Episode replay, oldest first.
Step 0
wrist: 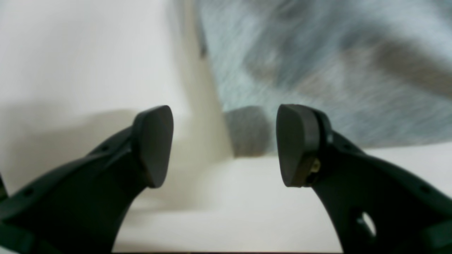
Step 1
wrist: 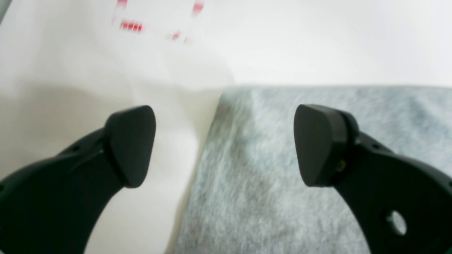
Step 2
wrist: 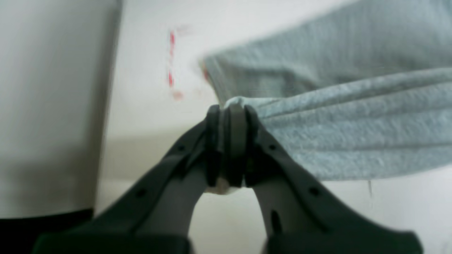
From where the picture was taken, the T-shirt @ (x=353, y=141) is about 22.3 centimeters away.
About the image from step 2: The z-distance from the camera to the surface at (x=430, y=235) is 20.5 centimeters.
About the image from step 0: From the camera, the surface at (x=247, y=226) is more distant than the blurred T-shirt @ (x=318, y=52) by 3.7 centimeters.
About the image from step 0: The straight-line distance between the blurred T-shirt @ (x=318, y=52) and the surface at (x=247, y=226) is 13.1 centimeters.
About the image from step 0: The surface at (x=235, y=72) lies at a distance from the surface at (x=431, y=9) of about 10.8 centimeters.
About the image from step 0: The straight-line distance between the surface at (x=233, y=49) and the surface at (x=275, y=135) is 6.1 centimeters.
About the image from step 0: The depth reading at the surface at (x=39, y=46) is 15.7 centimeters.
